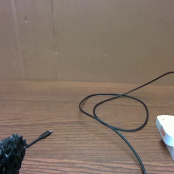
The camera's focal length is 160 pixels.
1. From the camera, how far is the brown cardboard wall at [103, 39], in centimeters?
56.2 cm.
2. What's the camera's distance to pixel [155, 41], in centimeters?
54.3 cm.
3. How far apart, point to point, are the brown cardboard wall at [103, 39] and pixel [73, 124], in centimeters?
32.6 cm.
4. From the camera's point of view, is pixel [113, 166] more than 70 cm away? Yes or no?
No.
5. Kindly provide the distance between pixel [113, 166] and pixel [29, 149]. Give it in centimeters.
17.5 cm.
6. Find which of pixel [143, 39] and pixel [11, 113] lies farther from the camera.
Pixel [143, 39].
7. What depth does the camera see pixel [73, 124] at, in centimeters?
39.9 cm.
